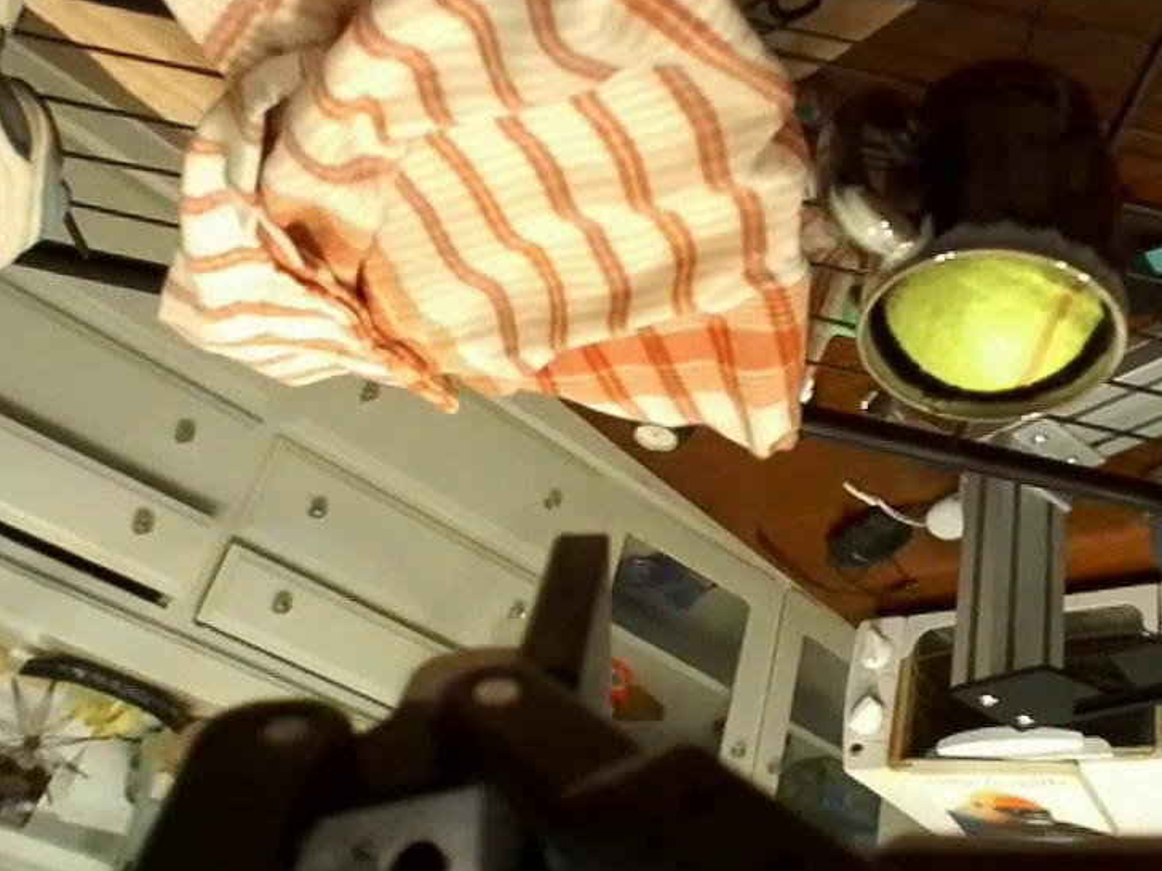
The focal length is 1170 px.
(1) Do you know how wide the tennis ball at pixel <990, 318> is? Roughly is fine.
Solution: approximately 6 centimetres
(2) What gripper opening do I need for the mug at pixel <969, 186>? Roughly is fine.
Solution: approximately 7 centimetres
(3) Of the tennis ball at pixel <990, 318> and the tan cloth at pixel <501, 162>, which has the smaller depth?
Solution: the tennis ball
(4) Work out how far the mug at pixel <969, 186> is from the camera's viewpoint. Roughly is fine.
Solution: approximately 32 centimetres
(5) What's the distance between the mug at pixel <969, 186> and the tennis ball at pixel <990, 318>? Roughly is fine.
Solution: approximately 4 centimetres
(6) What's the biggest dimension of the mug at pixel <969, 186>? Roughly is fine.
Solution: approximately 10 centimetres
